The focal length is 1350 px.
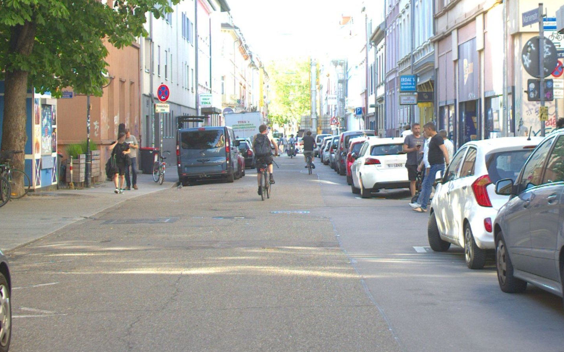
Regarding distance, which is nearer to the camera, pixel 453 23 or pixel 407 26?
pixel 453 23

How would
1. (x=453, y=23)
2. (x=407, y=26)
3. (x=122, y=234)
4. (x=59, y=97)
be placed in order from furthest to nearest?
1. (x=407, y=26)
2. (x=453, y=23)
3. (x=59, y=97)
4. (x=122, y=234)

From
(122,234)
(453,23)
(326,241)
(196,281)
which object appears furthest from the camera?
(453,23)

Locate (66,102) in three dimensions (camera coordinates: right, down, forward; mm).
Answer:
(-5804, -1981, 36460)

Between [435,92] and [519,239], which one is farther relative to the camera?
[435,92]

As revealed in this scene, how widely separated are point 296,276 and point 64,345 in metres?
4.88

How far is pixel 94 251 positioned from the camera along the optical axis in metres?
18.1

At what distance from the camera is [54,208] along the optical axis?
27735 millimetres

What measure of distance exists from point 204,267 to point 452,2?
35631 mm

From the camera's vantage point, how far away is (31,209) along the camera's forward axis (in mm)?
27496

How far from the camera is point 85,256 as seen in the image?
57.4 feet

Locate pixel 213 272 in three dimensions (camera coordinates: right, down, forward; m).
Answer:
(-0.76, 1.06, 14.99)

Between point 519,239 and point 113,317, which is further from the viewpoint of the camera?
point 519,239

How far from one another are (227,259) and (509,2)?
20804 millimetres

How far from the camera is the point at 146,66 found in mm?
52991

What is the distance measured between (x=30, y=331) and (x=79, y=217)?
49.0ft

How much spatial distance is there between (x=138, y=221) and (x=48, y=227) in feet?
5.94

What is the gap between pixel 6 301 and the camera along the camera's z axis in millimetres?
9171

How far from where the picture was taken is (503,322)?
11.1 metres

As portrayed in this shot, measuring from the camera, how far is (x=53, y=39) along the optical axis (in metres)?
32.3

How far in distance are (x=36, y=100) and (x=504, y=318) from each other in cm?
2244

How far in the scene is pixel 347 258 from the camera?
1675 centimetres

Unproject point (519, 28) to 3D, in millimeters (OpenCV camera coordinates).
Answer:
(6016, -3711, 33929)
